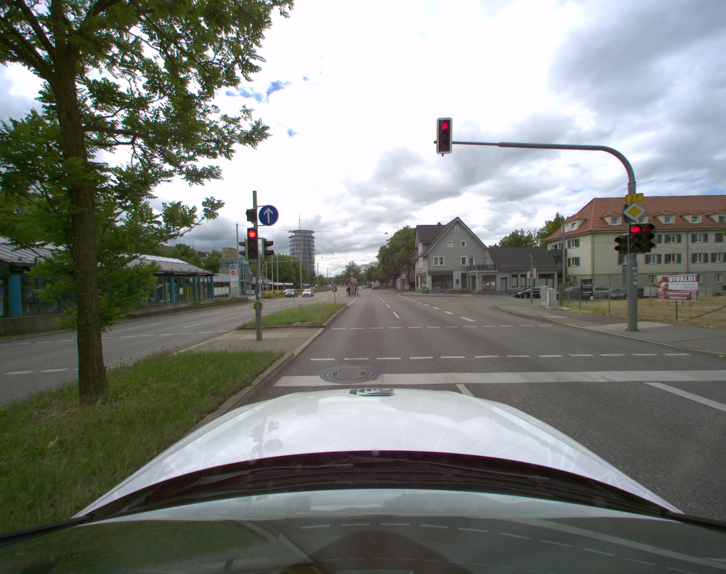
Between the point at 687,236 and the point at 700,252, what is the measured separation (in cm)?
304

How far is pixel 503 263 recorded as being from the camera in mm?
40398

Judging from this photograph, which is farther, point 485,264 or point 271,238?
point 485,264

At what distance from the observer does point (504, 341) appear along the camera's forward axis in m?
7.36

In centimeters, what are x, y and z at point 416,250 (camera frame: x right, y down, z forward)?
(1071, -754, 5961)

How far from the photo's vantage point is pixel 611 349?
636 centimetres

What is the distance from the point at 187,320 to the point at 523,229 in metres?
52.5

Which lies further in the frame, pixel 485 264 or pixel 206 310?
pixel 485 264

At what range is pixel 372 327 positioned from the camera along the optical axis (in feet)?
32.9

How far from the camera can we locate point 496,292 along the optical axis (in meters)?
39.6

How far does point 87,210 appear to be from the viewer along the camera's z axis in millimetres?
2919

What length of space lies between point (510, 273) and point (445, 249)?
1003 centimetres

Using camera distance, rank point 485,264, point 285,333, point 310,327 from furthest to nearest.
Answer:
1. point 485,264
2. point 310,327
3. point 285,333

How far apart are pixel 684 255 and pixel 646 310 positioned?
144 feet

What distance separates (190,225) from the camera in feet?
12.2

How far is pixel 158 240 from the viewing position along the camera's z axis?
3489mm

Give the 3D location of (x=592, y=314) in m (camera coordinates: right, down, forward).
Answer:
(9.55, 1.23, 11.55)

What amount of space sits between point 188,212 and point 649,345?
10.2 meters

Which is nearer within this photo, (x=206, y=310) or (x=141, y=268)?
(x=141, y=268)

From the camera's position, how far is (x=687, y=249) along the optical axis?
1555 inches

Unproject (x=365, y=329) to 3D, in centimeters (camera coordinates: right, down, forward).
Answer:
(-10, 153, 958)

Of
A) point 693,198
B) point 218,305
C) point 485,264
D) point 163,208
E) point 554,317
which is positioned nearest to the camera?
point 163,208

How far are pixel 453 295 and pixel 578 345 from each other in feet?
98.6
